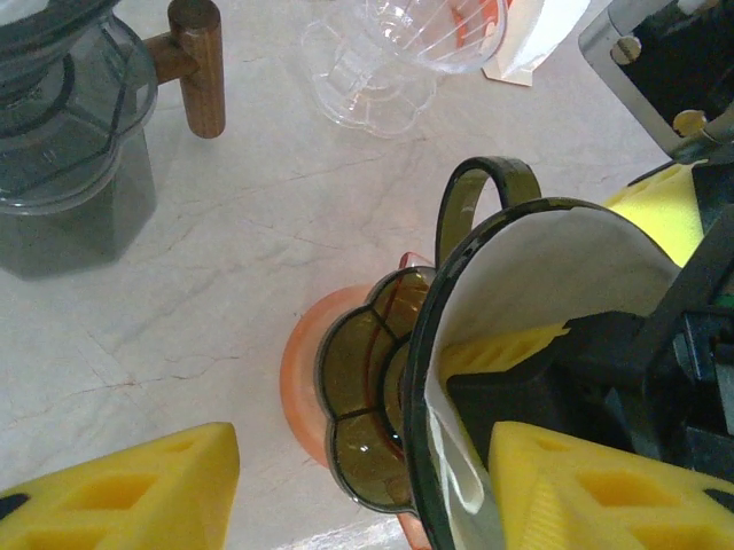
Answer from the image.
Which is farther from the gripper's fingertips, the orange dripper @ column 301, row 384 or the white coffee filter @ column 562, row 264?
(A) the white coffee filter
(B) the orange dripper
Answer: B
The dark smoked dripper @ column 367, row 401 vs. the wooden handle @ column 195, row 69: which is farther from the gripper fingertips?
(A) the dark smoked dripper
(B) the wooden handle
Answer: B
Is the grey carafe @ column 69, row 149 beyond a 210 mm straight-line reach from the fingertips of the gripper?
(A) No
(B) Yes
Answer: A
